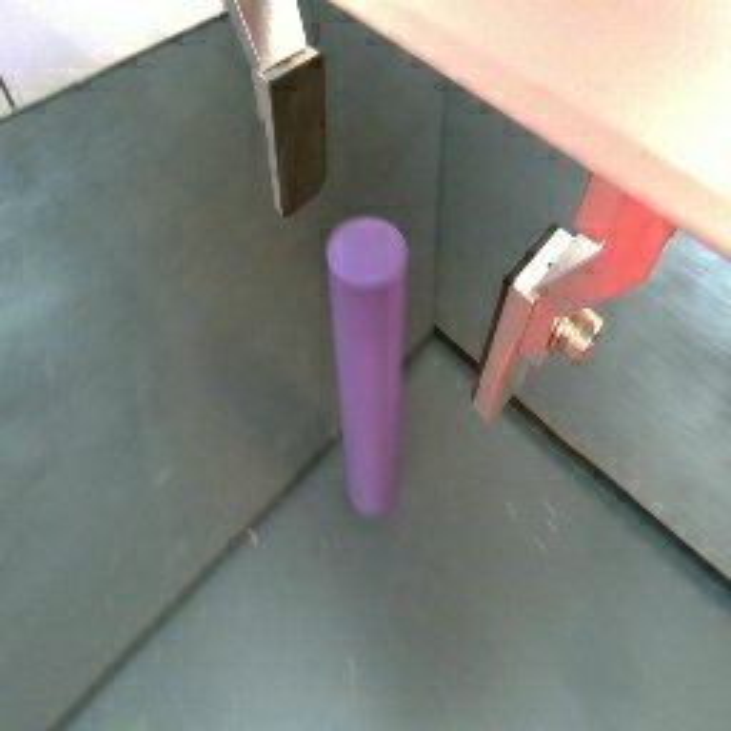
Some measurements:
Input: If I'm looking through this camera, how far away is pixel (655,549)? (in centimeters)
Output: roughly 26.8 centimeters
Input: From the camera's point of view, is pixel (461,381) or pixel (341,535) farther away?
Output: pixel (461,381)
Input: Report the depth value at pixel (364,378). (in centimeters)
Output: roughly 20.3 centimeters
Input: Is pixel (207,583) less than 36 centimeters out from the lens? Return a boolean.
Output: true
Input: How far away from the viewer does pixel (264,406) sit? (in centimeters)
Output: roughly 28.1 centimeters
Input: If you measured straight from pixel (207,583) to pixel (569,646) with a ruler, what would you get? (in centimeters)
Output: roughly 21.0 centimeters
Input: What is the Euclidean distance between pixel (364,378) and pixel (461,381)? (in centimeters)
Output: roughly 15.2 centimeters
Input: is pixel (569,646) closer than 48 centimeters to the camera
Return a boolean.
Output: true
